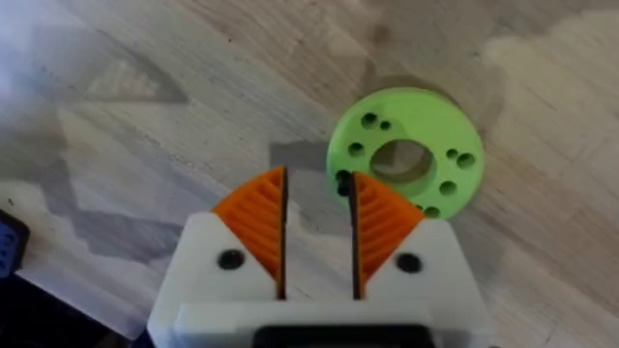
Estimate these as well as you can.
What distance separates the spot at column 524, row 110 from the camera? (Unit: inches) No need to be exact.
8 in
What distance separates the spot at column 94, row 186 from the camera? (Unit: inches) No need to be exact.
11 in
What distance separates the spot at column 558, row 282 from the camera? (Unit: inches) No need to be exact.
9 in
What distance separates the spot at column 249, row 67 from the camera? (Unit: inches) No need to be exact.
8 in
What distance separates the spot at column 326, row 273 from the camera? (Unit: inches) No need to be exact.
11 in
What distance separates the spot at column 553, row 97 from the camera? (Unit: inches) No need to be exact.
8 in
